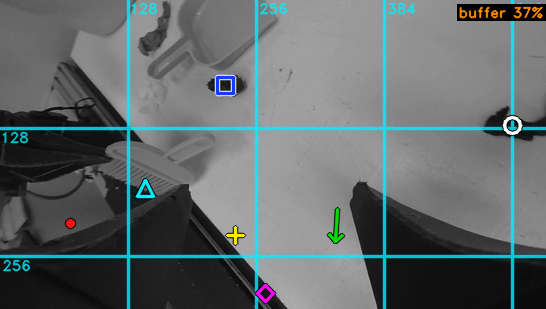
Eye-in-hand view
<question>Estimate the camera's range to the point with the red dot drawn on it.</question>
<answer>0.643 meters</answer>
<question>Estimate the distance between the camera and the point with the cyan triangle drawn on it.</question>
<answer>0.410 meters</answer>
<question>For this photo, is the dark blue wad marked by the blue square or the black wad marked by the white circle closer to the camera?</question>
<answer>The black wad</answer>
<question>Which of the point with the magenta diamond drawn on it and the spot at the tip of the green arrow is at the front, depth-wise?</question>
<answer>The spot at the tip of the green arrow</answer>
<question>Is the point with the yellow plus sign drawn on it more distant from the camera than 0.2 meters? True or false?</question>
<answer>True</answer>
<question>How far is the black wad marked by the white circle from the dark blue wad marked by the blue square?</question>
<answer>0.313 meters</answer>
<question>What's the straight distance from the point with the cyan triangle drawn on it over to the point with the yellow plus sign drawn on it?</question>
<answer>0.153 meters</answer>
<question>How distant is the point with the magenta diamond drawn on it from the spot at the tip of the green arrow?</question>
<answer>0.121 meters</answer>
